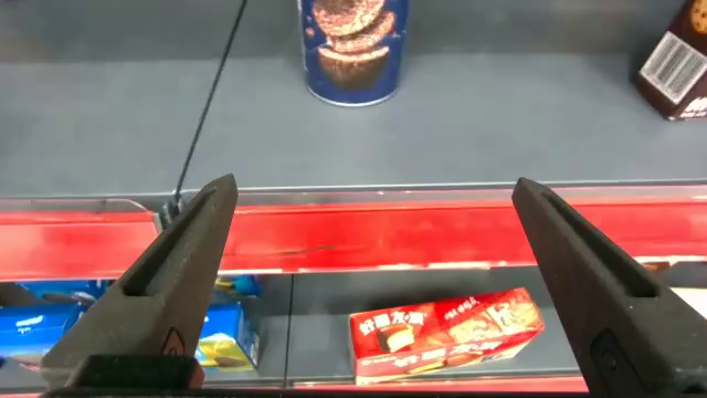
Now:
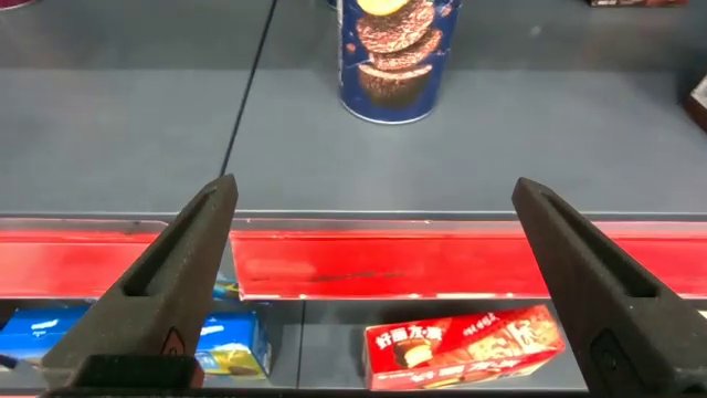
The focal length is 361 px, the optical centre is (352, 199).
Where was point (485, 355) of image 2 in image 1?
[466, 337]
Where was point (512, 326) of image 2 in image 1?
[491, 309]
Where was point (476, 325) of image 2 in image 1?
[457, 309]
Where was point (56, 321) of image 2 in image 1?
[41, 317]
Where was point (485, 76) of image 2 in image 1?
[447, 60]
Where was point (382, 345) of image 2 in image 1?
[366, 331]
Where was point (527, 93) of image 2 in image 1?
[487, 75]
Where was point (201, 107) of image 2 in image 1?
[172, 95]
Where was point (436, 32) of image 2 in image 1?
[389, 14]
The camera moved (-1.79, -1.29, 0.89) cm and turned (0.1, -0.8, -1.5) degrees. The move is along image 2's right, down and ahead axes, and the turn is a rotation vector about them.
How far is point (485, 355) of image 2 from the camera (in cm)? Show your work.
Match in image 1: (466, 337)
Lens distortion: small
Without the rotation = (466, 337) rotated by (-0.1, 0.8, 1.5) degrees = (468, 341)
Shift in x = 468 - 485 = -17 px
Pixels from centre = 468 - 352 = 116 px
Depth = (focal length · move right - pixels from centre · move ahead) / shift = (361 · (-1.79) - 116 · 0.89) / (-17) = (-646.19 - 103.24) / (-17) = -749.43 / (-17) = 44.1 cm
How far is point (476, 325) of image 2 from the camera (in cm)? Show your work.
Match in image 1: (457, 309)
Lens distortion: small
Without the rotation = (457, 309) rotated by (-0.1, 0.8, 1.5) degrees = (460, 313)
Shift in x = 460 - 476 = -16 px
Pixels from centre = 460 - 352 = 108 px
Depth = (focal length · move right - pixels from centre · move ahead) / shift = (361 · (-1.79) - 108 · 0.89) / (-16) = (-646.19 - 96.12) / (-16) = -742.31 / (-16) = 46.4 cm
